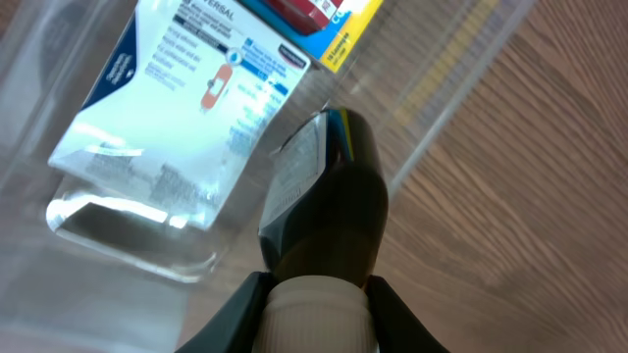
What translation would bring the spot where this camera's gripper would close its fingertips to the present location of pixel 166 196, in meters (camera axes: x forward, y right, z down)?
(0.070, -0.077, -0.024)

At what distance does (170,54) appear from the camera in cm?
14.5

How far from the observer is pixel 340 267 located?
8.5 cm

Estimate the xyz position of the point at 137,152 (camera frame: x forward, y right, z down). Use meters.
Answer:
(0.154, -0.086, -0.012)

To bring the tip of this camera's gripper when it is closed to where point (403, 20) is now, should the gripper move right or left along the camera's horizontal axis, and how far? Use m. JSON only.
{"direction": "right", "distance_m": 0.061}

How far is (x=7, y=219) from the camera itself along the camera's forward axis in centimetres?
18.5

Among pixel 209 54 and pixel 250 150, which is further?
pixel 250 150

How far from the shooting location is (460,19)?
22.8 centimetres

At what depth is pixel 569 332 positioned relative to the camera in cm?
42.9

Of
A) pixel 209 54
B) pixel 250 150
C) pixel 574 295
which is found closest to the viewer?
pixel 209 54

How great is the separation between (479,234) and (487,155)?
0.08 meters

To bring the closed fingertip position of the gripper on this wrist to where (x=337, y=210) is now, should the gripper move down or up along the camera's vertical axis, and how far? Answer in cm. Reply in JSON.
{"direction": "up", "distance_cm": 2.4}

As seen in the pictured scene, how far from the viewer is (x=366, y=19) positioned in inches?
6.92

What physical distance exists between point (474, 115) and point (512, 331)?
0.966ft

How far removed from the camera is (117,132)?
149 millimetres

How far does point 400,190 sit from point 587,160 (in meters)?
0.22

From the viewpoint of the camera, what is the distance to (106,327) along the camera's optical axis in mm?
227

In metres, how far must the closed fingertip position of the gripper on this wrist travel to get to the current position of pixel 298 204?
0.03

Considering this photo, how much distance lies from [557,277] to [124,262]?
454 mm

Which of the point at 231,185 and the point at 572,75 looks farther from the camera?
the point at 572,75

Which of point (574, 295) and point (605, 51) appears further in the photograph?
point (574, 295)

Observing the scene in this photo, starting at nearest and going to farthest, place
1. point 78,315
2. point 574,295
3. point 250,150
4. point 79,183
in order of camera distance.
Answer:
point 250,150, point 79,183, point 78,315, point 574,295

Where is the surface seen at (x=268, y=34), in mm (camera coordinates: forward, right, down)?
(153, -23, -69)

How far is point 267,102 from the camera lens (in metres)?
0.16

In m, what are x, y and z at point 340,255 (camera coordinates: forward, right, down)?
(0.087, 0.007, 0.021)

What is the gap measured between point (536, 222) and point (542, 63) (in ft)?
0.53

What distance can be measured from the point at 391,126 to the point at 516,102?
0.12m
